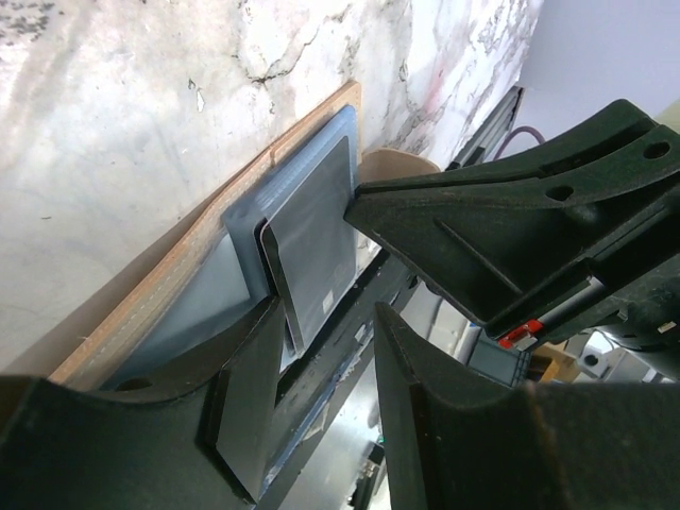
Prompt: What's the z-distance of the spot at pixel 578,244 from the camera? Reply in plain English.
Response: The spot at pixel 578,244 sits about 161 millimeters away.

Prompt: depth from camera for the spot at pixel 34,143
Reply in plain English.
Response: It's 70 millimeters away.

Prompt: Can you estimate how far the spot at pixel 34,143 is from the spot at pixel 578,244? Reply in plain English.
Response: roughly 171 millimeters

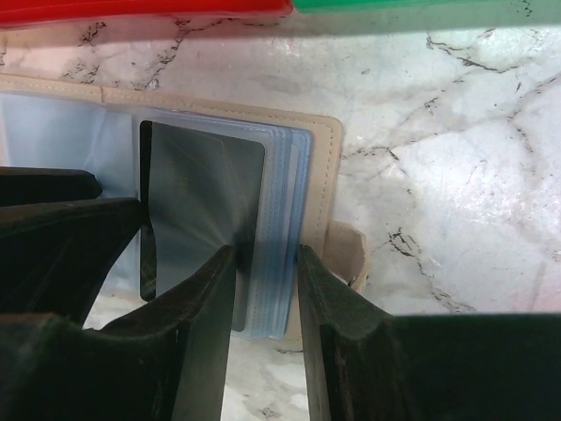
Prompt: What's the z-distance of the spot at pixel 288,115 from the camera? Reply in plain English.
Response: The spot at pixel 288,115 sits about 139 millimeters away.

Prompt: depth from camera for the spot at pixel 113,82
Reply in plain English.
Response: It's 155 millimeters away.

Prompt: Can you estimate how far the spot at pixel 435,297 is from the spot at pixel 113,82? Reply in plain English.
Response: roughly 161 millimeters

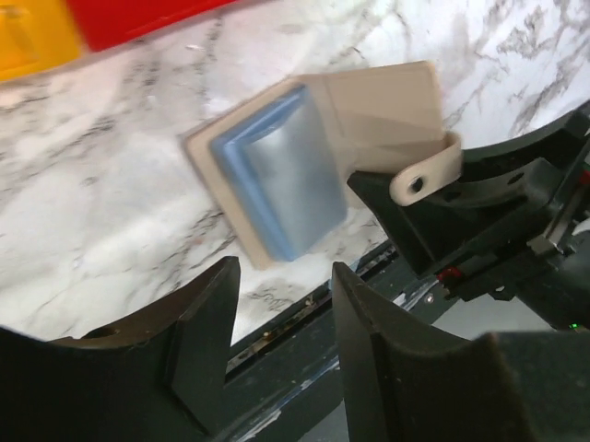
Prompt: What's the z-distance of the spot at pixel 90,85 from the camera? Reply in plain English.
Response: The spot at pixel 90,85 sits about 162 millimeters away.

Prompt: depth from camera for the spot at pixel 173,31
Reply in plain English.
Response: It's 173 millimeters away.

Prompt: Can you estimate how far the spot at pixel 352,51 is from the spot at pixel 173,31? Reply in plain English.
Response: roughly 114 millimeters

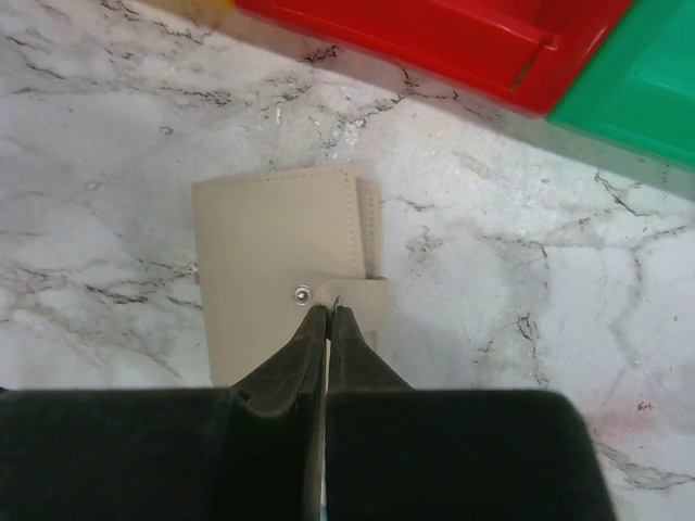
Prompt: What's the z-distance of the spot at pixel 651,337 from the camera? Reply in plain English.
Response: The spot at pixel 651,337 sits about 194 millimeters away.

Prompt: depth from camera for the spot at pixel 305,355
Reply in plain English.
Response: It's 98 millimeters away.

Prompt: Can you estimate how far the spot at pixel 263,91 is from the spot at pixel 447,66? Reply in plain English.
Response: roughly 81 millimeters

